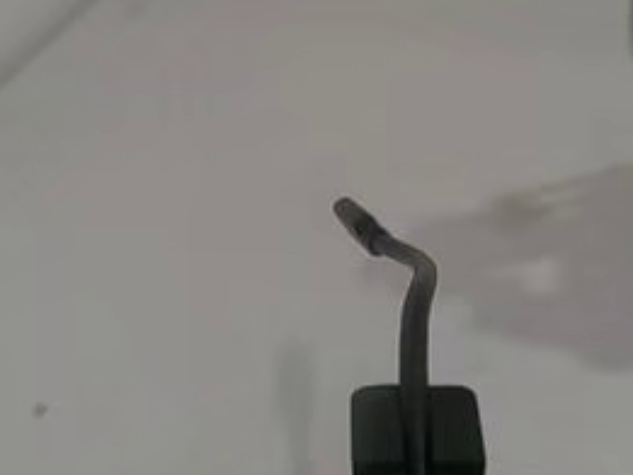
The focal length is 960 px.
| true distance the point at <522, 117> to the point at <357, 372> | 15 cm |
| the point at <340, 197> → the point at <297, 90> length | 9 cm |
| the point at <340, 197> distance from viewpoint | 40 cm |
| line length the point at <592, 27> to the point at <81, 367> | 27 cm |
